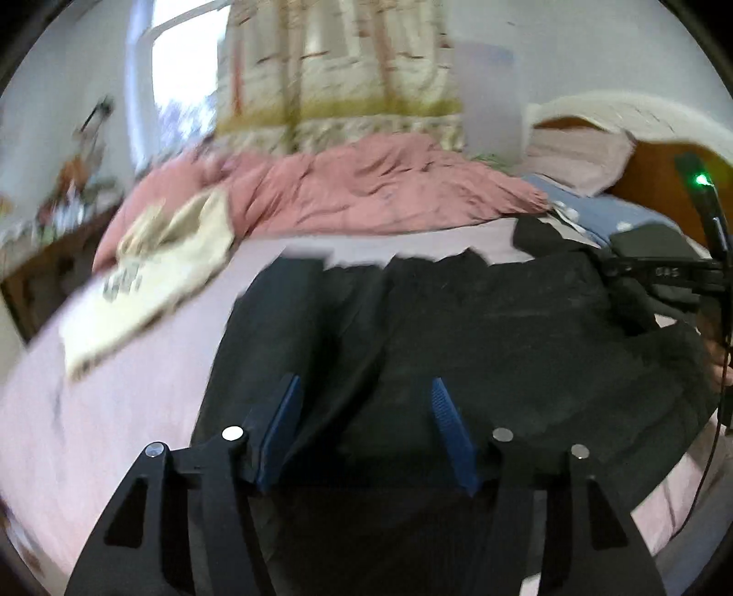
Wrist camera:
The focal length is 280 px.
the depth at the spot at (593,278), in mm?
Roughly 316 mm from the viewpoint.
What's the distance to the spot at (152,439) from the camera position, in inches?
The spot at (152,439) sits about 8 in away.
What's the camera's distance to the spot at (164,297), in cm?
40 cm, roughly.
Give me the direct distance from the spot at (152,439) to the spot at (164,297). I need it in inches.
About 11 in apart.
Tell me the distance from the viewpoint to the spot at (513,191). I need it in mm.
Its depth is about 632 mm.
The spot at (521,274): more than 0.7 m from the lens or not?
No
